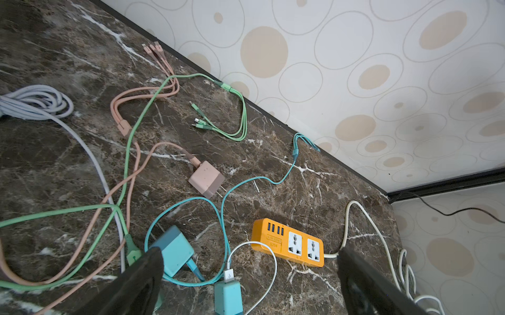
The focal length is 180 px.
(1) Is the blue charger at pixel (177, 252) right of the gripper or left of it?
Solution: I'd say left.
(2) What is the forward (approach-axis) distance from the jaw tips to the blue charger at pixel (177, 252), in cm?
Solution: 9.4 centimetres forward.
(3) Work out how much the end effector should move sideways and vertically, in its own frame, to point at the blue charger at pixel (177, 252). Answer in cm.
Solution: Shift 9.2 centimetres left and 11.9 centimetres down.
